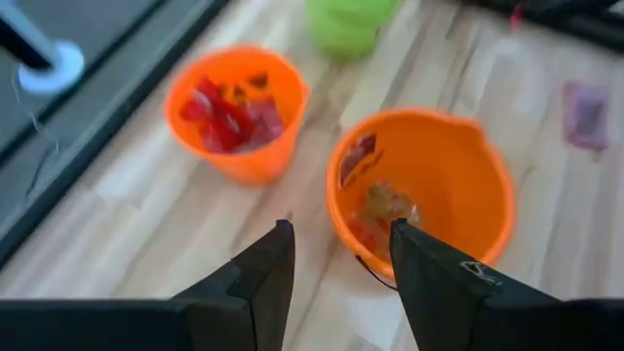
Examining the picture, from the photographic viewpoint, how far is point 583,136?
44.8 cm

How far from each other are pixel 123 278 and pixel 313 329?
0.236 meters

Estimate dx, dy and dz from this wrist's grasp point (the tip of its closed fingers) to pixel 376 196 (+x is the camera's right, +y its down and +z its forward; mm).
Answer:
(67, 3, 282)

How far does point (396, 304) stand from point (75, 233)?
408mm

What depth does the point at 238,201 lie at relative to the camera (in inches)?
16.26

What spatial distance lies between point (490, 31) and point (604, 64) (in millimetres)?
179

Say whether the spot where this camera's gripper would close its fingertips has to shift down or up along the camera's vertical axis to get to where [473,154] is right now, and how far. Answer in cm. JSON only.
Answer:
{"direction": "up", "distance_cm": 4.2}

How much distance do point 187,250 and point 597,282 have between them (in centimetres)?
49.9

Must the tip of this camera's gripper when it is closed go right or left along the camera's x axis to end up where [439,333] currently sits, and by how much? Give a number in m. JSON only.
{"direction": "right", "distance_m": 0.019}

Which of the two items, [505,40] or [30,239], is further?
[505,40]

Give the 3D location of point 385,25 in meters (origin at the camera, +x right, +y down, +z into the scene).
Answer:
(0.119, -0.257, 0.528)

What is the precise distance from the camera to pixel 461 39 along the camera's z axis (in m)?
0.517

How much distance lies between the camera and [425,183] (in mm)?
373

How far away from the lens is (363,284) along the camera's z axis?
0.375 meters

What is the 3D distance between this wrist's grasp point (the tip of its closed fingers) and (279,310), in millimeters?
38

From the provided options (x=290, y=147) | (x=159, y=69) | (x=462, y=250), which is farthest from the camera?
(x=159, y=69)

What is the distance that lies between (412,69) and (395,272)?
46.1 cm

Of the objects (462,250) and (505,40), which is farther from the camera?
(505,40)

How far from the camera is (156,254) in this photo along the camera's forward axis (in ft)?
1.271

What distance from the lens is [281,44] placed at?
1.681ft

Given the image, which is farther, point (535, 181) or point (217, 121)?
point (535, 181)

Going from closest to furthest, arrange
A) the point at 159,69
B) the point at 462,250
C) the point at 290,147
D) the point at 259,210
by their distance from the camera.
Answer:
the point at 462,250 < the point at 290,147 < the point at 259,210 < the point at 159,69

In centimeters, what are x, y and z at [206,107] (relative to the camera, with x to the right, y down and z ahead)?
(-12.5, -8.2, 36.4)

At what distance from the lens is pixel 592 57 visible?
1.646 ft

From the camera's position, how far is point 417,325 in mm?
84

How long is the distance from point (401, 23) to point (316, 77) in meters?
0.183

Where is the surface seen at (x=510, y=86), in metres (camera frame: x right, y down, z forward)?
(0.300, -0.141, 0.481)
